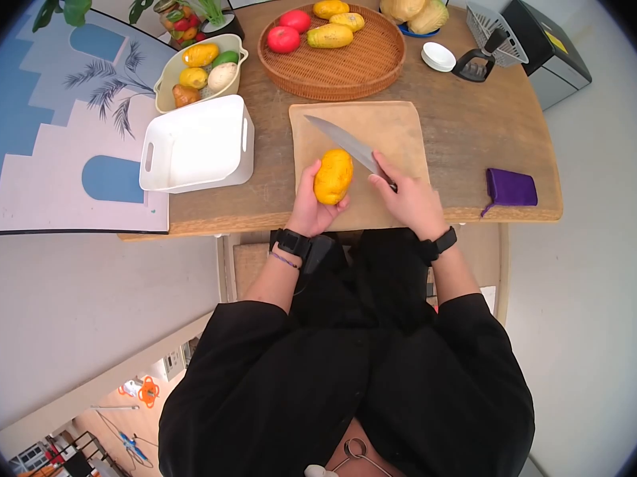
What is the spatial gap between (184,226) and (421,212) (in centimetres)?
48.4

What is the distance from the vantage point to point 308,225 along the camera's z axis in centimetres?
39.6

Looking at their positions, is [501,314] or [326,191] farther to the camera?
[501,314]

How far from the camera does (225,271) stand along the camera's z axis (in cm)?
130.6

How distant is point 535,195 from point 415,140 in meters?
0.34

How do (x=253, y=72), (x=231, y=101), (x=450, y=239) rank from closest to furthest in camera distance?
(x=450, y=239), (x=231, y=101), (x=253, y=72)

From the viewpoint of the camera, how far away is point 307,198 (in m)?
0.38

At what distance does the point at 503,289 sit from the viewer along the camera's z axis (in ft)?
3.91

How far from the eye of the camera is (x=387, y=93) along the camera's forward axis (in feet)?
1.56

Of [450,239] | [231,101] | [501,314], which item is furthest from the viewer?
[501,314]

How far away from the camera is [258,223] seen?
0.48 metres

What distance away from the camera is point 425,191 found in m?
0.35

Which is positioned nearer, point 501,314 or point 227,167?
point 227,167

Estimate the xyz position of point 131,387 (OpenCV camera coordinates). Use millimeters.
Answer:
(-826, 645, 685)

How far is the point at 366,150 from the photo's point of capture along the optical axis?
401 mm

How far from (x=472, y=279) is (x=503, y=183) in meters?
0.27

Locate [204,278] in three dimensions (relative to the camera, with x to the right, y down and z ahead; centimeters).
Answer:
(-53.8, 18.3, 105.3)

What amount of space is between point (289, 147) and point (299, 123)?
56 mm

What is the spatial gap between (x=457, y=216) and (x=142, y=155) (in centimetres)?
68.4

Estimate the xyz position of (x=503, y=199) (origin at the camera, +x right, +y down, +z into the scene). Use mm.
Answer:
(412, -92, 428)

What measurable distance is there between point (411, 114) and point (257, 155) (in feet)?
1.11

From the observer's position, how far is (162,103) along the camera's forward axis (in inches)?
17.00
